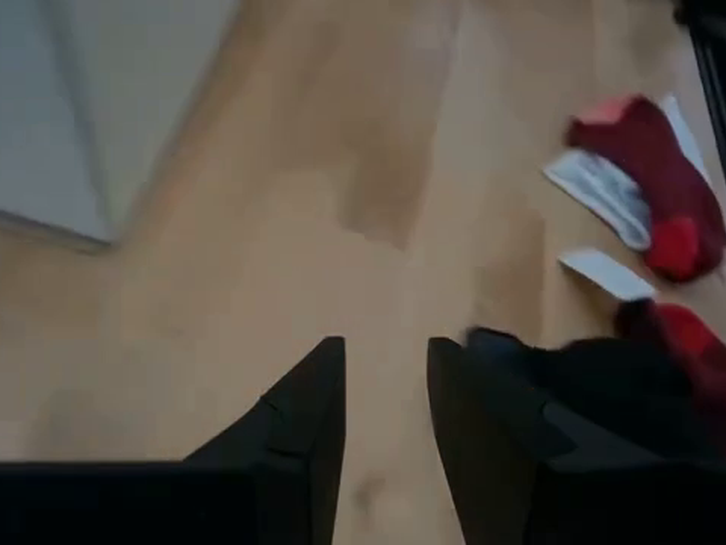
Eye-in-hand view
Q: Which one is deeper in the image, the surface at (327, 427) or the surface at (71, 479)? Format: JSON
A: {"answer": "surface at (327, 427)"}
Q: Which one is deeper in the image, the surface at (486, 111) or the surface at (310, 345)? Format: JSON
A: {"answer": "surface at (486, 111)"}
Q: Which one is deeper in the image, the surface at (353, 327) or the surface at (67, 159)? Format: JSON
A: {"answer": "surface at (353, 327)"}
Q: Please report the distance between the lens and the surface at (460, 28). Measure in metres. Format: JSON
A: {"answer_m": 0.404}
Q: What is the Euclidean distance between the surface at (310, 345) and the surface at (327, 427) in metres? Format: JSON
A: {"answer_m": 0.164}
